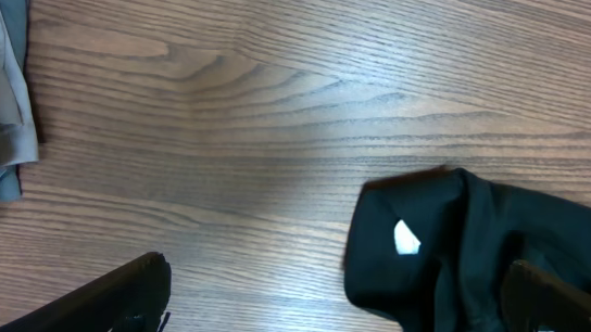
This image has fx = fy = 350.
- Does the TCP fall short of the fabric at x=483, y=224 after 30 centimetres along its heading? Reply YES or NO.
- NO.
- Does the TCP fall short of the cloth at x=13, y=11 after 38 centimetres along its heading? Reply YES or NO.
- NO.
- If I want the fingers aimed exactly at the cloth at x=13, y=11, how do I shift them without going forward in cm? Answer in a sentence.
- Translate 22.4 centimetres to the left and 5.1 centimetres up.
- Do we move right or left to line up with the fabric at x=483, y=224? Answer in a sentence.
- Pretty sure it's right.
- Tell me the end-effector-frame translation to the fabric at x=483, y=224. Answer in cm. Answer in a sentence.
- In the end effector's own frame, reaching the fabric at x=483, y=224 takes a move of 12.9 centimetres to the right, 12.7 centimetres down and 18.2 centimetres forward.
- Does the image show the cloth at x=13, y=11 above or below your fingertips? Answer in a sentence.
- In the image, the cloth at x=13, y=11 is above the fingertips.
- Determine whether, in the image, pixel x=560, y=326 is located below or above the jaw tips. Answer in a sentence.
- Pixel x=560, y=326 appears below the jaw tips in the image.
